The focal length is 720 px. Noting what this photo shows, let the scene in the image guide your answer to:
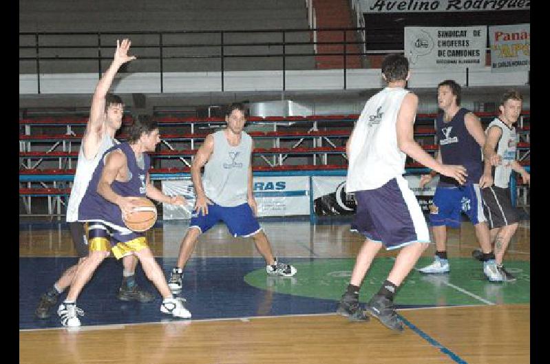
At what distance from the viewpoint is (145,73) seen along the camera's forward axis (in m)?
19.7

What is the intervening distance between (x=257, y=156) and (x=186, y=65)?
439cm

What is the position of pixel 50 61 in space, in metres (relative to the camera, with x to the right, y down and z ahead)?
(-6.97, -3.74, 22.44)

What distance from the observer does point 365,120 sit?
597cm

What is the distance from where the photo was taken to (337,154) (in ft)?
67.4

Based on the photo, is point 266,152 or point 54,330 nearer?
point 54,330

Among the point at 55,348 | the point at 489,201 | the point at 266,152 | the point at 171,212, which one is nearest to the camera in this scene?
the point at 55,348

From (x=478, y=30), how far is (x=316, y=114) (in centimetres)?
503

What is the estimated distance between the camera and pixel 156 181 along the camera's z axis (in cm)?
1867

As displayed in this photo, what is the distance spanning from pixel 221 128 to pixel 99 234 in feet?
44.4

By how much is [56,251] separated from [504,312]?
686 centimetres

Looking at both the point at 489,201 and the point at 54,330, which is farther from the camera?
the point at 489,201

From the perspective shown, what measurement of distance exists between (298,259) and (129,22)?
16.6 m

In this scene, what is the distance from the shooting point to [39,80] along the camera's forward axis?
19270mm

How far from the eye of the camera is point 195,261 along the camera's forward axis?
959 centimetres

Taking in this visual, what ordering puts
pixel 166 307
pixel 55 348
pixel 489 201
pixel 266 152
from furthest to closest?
pixel 266 152 > pixel 489 201 > pixel 166 307 > pixel 55 348

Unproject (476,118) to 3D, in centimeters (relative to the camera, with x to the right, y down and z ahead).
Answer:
(227, -71, 814)

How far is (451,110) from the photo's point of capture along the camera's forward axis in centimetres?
816

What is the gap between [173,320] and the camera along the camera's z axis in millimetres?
6082

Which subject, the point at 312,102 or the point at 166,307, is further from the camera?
the point at 312,102

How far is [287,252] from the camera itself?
1049 centimetres

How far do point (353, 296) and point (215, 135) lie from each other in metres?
2.72

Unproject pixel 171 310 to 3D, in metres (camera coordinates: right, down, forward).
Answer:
(-0.89, 1.10, 6.15)
